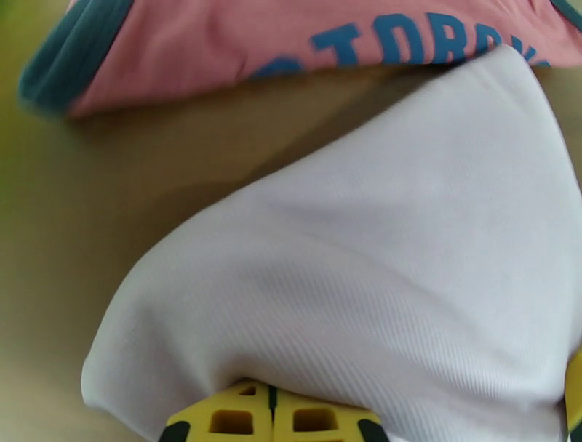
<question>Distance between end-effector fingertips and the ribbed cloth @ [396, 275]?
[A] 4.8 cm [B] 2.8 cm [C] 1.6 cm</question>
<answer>A</answer>
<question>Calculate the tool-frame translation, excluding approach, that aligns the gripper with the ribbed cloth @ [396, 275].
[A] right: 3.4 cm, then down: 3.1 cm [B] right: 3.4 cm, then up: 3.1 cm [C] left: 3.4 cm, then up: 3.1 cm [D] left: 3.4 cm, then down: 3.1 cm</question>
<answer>B</answer>
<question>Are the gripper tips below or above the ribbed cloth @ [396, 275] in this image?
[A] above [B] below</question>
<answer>B</answer>
